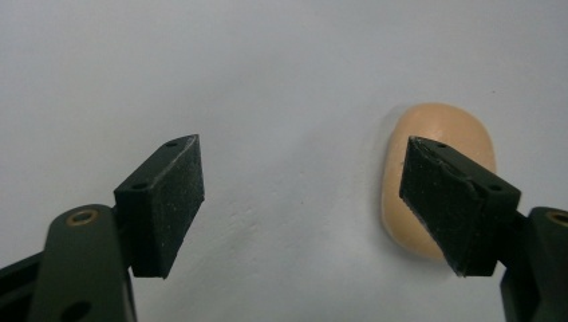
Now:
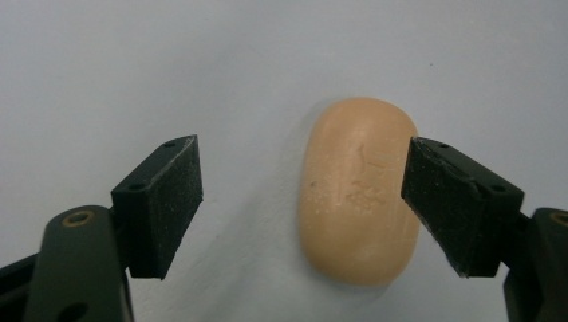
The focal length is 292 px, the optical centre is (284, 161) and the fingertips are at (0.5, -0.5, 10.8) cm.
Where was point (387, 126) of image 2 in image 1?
[458, 127]
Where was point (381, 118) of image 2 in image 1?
[452, 121]
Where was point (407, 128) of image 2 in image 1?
[477, 130]
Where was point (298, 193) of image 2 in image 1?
[378, 177]
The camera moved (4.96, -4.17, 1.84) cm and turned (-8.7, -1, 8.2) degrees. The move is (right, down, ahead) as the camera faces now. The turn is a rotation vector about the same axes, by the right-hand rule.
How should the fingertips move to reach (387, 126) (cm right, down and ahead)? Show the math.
Match in image 1: (458, 127)
Lens distortion: small
With the camera's turn undone = (458, 127) rotated by (8.7, 1, -8.2) degrees = (461, 54)
Shift in x = 461 - 387 = 74 px
Pixels from centre = 461 - 284 = 177 px
Depth = (focal length × move right - pixels from centre × move ahead) / shift = (292 × 4.96 - 177 × 1.84) / 74 = (1448.32 - 325.68) / 74 = 1122.64 / 74 = 15.2 cm
Right of the camera = (x - centre x) × depth / focal length = (387 - 284) × 15.2 / 292 = 5.4 cm
Down from the camera = (y - centre y) × depth / focal length = (126 - 161) × 15.2 / 292 = -1.8 cm
Offset = (right, down, depth) - fingertips = (5.4, -1.8, 15.2) - (0.5, -0.5, 10.8) = (4.9, -1.3, 4.4) cm
If I closed now, would that point be between the fingertips? no
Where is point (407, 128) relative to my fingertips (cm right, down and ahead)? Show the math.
Match in image 1: (477, 130)
Lens distortion: small
With the camera's turn undone = (477, 130) rotated by (8.7, 1, -8.2) degrees = (482, 54)
Shift in x = 482 - 407 = 75 px
Pixels from centre = 482 - 284 = 198 px
Depth = (focal length × move right - pixels from centre × move ahead) / shift = (292 × 4.96 - 198 × 1.84) / 75 = (1448.32 - 364.32) / 75 = 1084 / 75 = 14.5 cm
Right of the camera = (x - centre x) × depth / focal length = (407 - 284) × 14.5 / 292 = 6.1 cm
Down from the camera = (y - centre y) × depth / focal length = (128 - 161) × 14.5 / 292 = -1.6 cm
Offset = (right, down, depth) - fingertips = (6.1, -1.6, 14.5) - (0.5, -0.5, 10.8) = (5.6, -1.1, 3.7) cm
If I closed now, would that point be between the fingertips? no
